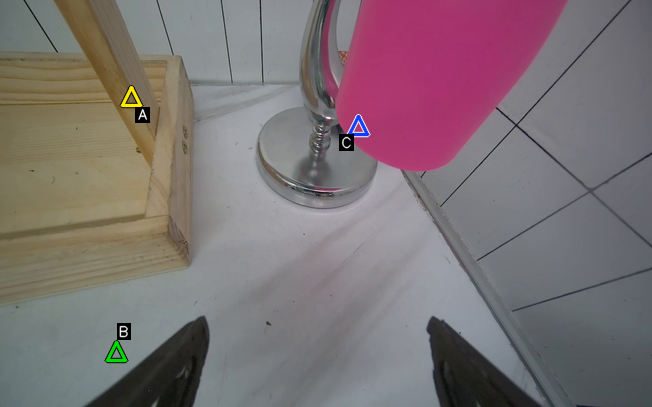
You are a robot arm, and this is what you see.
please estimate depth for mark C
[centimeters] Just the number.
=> 12.7
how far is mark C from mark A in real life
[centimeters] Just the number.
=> 17.0
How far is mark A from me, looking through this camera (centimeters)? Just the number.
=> 16.4
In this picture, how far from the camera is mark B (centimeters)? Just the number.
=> 14.9
